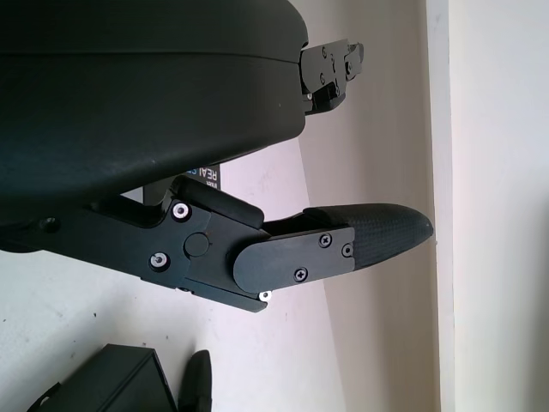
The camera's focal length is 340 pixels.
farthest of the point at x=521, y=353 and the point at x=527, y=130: The point at x=521, y=353.
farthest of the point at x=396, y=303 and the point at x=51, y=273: The point at x=396, y=303.
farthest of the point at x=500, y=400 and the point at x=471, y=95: The point at x=500, y=400.
